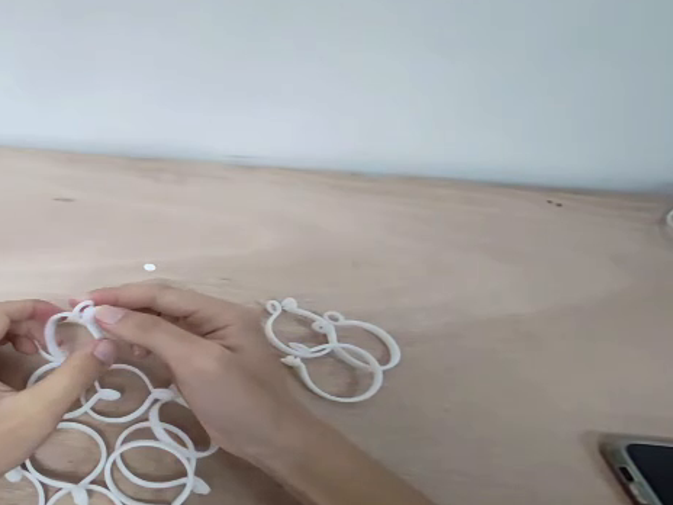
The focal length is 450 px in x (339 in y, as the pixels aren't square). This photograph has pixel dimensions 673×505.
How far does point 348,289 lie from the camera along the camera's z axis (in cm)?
39.5

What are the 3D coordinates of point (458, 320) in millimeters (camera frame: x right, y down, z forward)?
(76, 66, 418)

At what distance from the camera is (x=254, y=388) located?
0.628ft

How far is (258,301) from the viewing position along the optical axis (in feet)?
1.14

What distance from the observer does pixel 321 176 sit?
1.644 ft

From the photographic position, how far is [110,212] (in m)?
0.35

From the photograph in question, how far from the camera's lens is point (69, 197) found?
0.34 metres

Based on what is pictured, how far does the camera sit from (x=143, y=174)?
40.3cm

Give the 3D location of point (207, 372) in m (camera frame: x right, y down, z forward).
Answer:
(-0.043, 0.063, 0.182)

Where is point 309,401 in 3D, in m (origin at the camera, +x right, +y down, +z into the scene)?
(-0.010, 0.117, 0.302)

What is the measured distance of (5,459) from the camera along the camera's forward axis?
5.63 inches

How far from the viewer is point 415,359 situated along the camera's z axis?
1.208 feet
